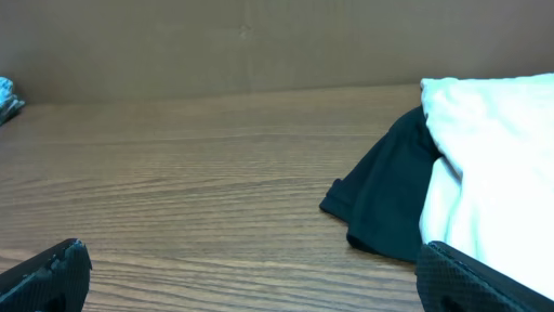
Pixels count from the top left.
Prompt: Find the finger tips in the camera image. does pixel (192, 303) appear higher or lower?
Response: Lower

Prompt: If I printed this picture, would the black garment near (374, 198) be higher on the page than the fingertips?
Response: Yes

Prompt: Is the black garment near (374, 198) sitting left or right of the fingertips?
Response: Right

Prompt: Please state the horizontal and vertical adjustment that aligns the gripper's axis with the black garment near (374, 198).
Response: Right: 4.6 in; down: 5.1 in

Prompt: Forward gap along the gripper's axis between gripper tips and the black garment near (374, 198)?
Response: 8.2 in

